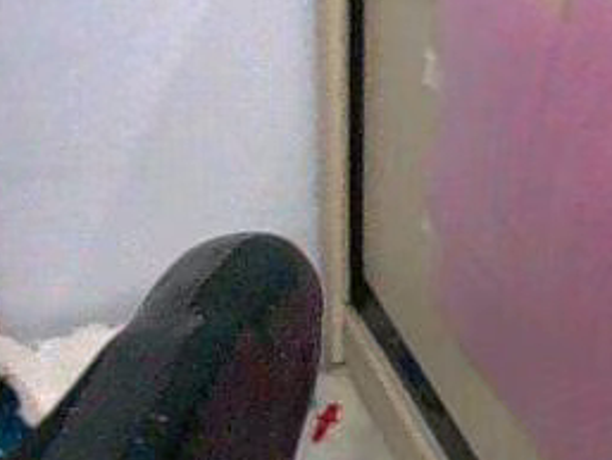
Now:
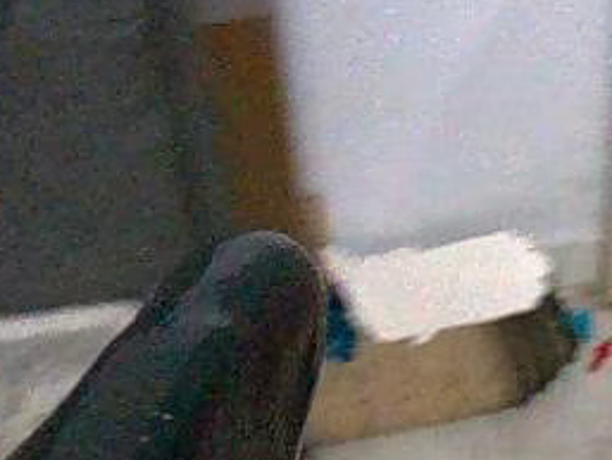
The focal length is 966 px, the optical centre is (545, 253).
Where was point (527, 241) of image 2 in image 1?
hidden
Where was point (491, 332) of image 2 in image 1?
hidden
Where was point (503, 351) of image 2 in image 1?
hidden
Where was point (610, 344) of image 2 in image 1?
[332, 410]
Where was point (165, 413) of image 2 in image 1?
on the gripper
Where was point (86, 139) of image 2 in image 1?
out of view
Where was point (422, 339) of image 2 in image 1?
hidden
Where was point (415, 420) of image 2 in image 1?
out of view
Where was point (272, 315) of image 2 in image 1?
on the gripper
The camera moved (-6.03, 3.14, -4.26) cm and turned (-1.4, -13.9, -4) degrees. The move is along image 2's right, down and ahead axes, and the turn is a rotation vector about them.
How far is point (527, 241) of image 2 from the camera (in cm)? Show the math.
Match in image 1: hidden, so can't triangulate
Depth ≈ 120.0 cm
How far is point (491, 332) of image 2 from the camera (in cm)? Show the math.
Match in image 1: hidden, so can't triangulate
Depth ≈ 106.1 cm
